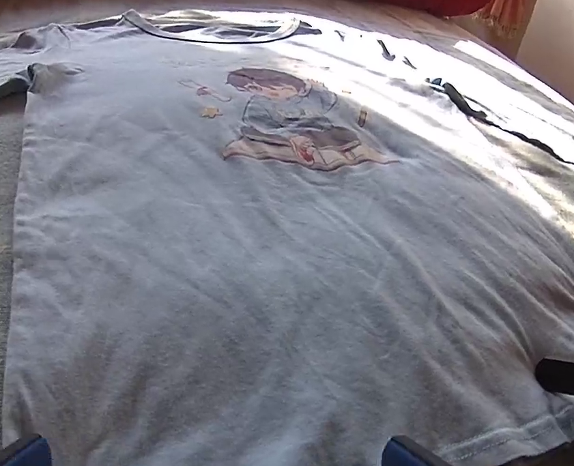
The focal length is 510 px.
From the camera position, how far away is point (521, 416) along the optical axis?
0.686 ft

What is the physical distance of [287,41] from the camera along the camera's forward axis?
0.529 m

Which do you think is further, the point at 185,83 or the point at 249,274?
the point at 185,83

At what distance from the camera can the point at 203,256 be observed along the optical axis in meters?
0.233

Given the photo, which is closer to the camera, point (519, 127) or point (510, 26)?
point (519, 127)

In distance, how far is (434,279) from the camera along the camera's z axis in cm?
26.0

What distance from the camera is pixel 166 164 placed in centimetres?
28.9

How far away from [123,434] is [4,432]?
1.65 inches

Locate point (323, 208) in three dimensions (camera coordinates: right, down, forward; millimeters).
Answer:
(21, -14, 290)

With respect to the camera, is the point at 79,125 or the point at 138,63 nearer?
the point at 79,125

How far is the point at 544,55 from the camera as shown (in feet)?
5.870

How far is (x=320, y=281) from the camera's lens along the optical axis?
239 millimetres

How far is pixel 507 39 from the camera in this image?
195.8cm

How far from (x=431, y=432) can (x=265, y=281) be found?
9.9 centimetres

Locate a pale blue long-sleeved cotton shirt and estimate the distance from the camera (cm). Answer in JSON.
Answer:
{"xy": [223, 283], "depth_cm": 22.1}

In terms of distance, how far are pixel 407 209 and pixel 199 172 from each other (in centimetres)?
12.5

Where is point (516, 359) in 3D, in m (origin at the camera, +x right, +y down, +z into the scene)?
(0.118, 0.059, 0.234)

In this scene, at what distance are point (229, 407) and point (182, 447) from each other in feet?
0.080

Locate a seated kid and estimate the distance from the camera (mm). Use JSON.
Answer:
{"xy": [291, 122], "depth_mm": 359}
